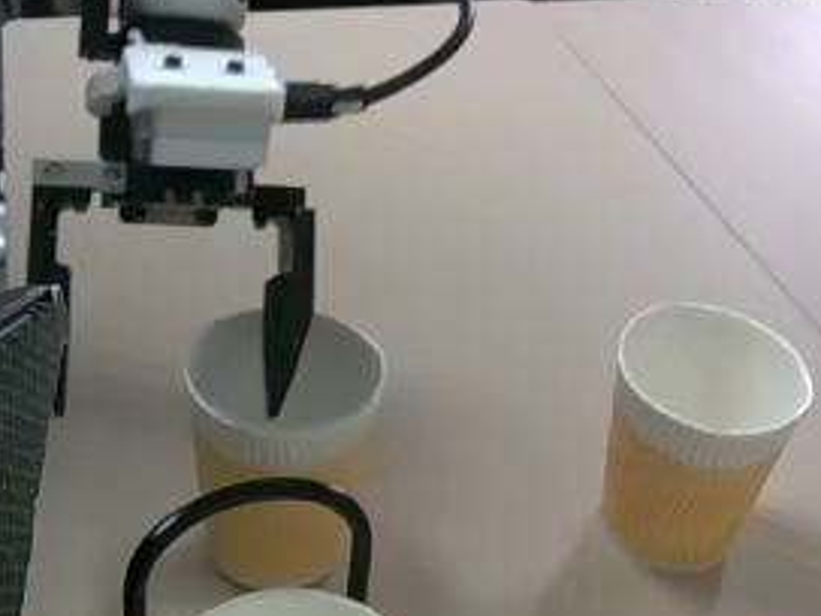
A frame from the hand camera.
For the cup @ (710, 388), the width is 60 mm.
